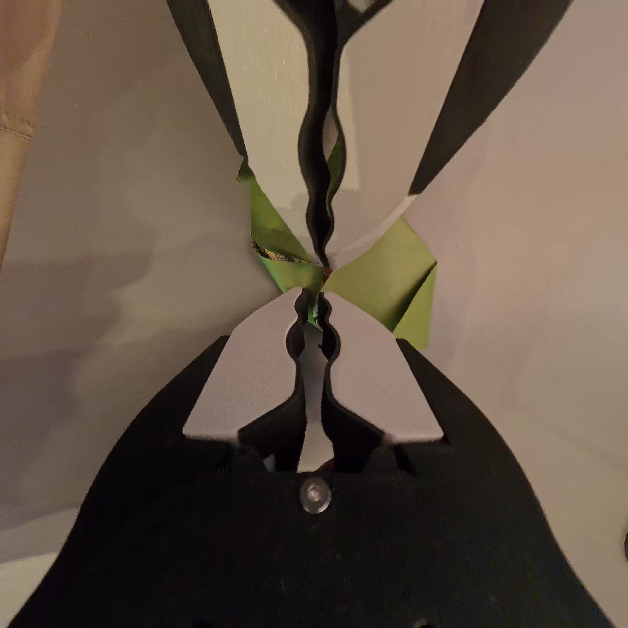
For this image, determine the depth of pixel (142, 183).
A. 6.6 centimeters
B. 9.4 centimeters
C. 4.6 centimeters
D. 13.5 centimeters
D
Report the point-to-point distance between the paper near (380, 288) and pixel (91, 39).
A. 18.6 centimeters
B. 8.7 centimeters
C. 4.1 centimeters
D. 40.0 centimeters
A
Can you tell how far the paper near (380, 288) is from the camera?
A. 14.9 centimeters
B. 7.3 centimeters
A
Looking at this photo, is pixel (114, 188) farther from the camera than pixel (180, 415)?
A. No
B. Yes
B
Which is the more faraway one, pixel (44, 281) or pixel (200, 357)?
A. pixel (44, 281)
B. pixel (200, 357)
A
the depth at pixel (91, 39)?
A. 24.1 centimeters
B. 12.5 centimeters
B
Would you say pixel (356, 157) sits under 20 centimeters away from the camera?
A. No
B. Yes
B
